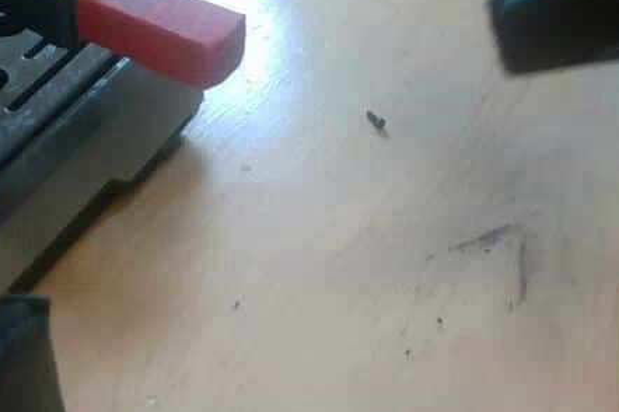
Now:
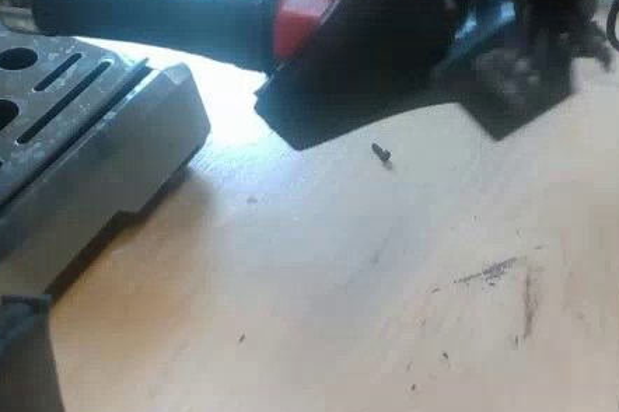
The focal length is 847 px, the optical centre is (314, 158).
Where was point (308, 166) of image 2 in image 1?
[302, 133]
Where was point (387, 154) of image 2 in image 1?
[382, 122]
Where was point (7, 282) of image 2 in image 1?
[0, 249]
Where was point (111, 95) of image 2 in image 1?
[101, 63]
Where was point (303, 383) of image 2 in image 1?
[297, 349]
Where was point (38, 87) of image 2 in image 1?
[27, 55]
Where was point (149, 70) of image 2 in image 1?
hidden
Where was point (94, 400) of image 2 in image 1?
[88, 366]
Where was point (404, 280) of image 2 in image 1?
[398, 248]
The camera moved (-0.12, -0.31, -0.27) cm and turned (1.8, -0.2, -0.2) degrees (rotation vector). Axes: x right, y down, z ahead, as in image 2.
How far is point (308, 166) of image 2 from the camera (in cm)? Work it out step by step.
In image 1: (302, 133)
Lens distortion: small
Corrected for the turn = (302, 133) rotated by (-1.8, 0.2, 0.2) degrees = (305, 160)
Parallax in y = 160 - 166 = -6 px, too small to triangulate
Estimated depth ≈ 44.7 cm
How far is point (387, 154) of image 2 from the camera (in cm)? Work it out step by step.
In image 1: (382, 122)
Lens distortion: small
Corrected for the turn = (382, 122) rotated by (-1.8, 0.2, 0.2) degrees = (385, 149)
Parallax in y = 149 - 154 = -5 px, too small to triangulate
Estimated depth ≈ 45.6 cm
